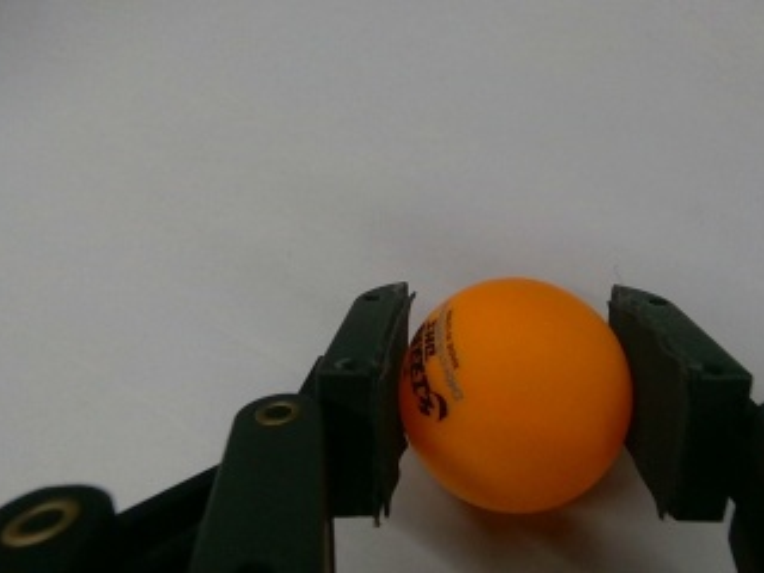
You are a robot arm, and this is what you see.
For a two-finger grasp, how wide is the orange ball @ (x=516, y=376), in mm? 33 mm.
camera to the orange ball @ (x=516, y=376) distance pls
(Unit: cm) 6.7 cm.
